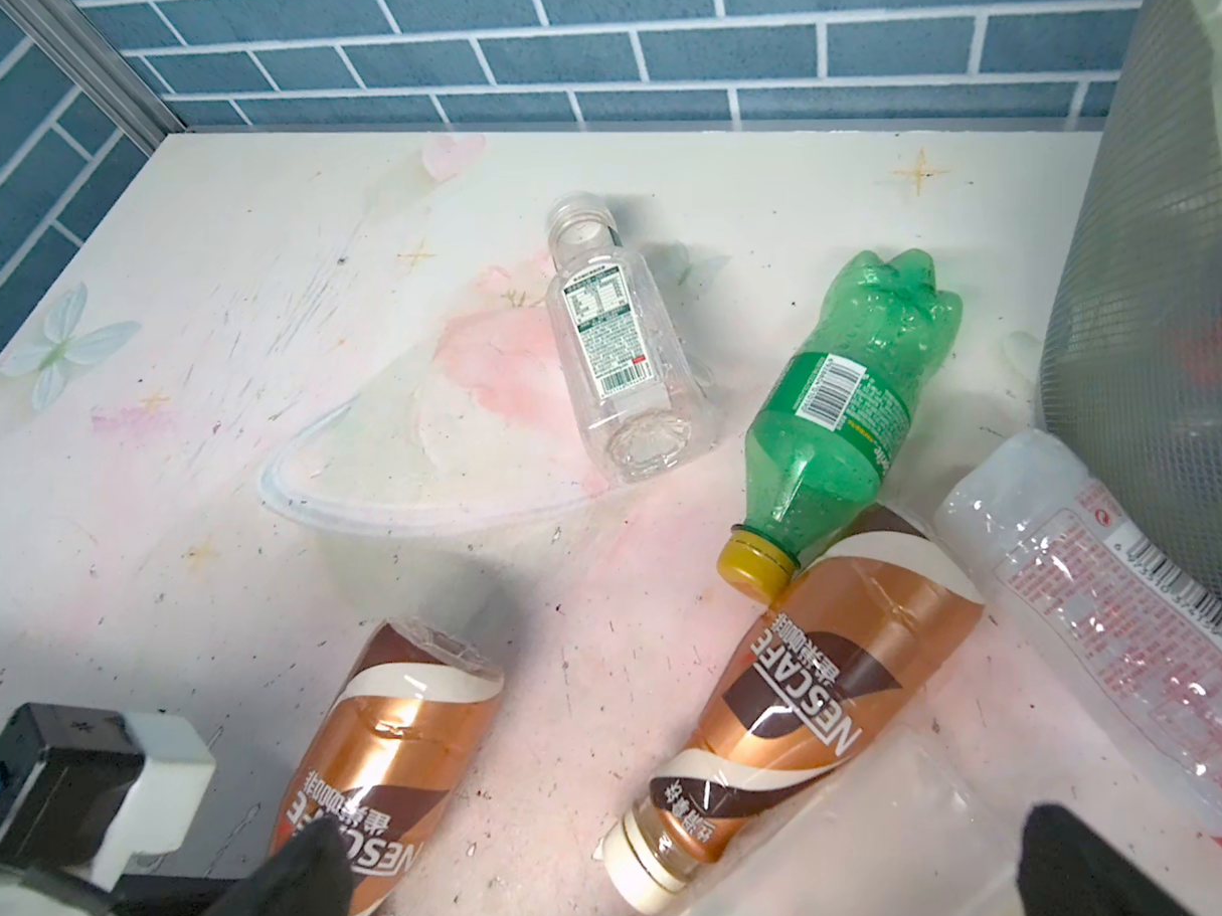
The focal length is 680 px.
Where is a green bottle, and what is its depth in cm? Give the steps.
Location: (831, 423)
Edge pixels: (748, 593), (918, 251)
Apparent size = √((918 − 748)² + (593 − 251)²) = 382 px
True size ≈ 16.4 cm
Distance = focal length × true size / apparent size = 680 × 16.4 / 382 = 29.2 cm
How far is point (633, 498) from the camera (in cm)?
34.9
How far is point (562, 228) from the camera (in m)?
0.384
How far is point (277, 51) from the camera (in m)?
0.549
